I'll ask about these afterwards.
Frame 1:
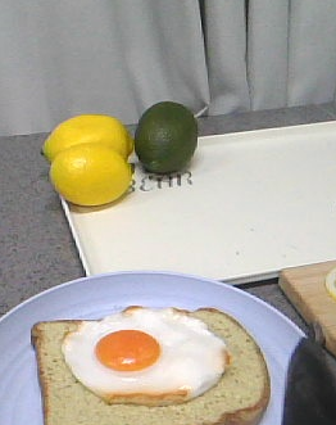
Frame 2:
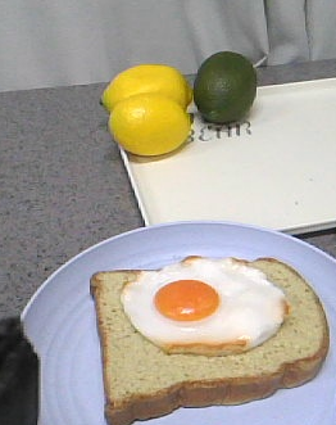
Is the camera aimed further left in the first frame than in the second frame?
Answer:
no
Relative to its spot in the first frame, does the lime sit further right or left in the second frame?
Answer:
right
